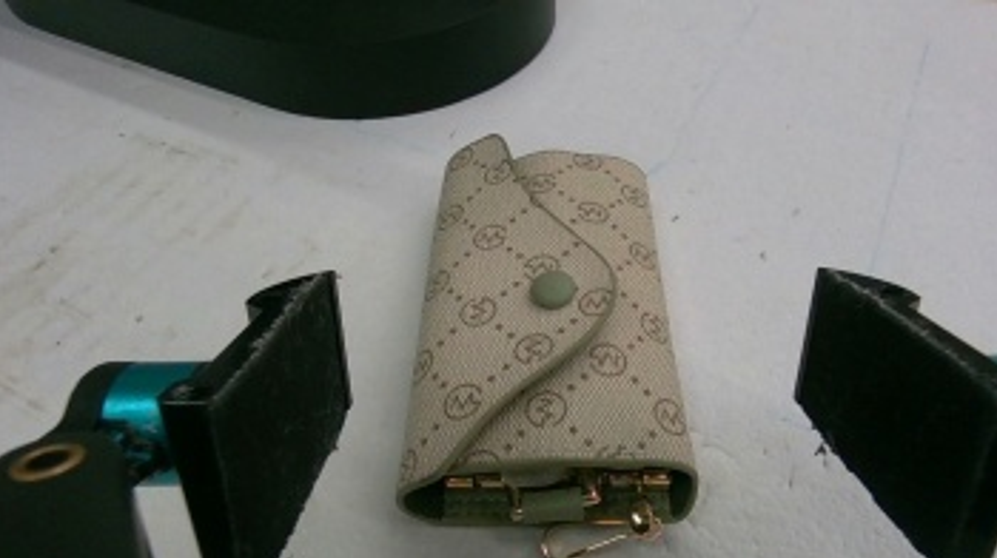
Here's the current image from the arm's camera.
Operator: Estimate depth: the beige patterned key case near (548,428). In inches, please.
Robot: 4.9 in
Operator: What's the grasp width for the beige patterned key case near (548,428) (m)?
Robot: 0.058 m
